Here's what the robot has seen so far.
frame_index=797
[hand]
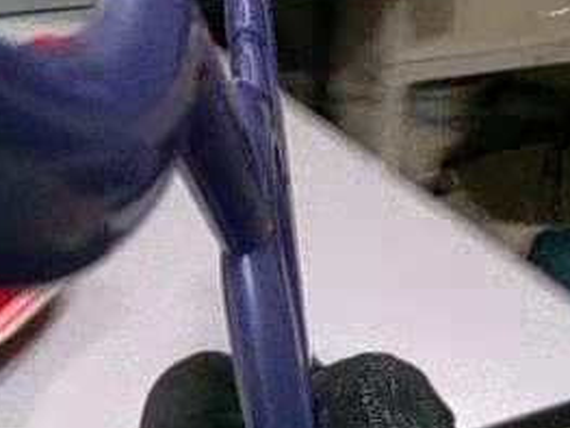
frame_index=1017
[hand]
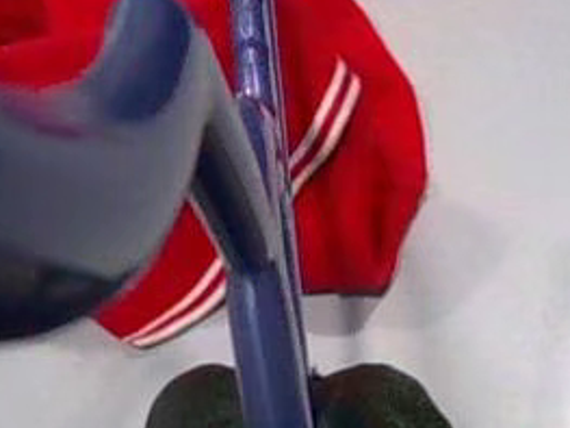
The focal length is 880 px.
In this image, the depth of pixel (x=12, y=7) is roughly 0.34 meters.
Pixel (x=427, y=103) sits 0.31 meters from the camera.
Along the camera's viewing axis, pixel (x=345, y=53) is 0.31 meters out.
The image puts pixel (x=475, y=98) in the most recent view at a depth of 0.31 meters.
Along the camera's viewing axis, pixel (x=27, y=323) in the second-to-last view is 0.38 meters out.
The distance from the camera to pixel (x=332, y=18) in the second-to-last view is 1.05 meters.
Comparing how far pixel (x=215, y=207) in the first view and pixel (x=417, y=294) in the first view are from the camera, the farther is pixel (x=417, y=294) in the first view.
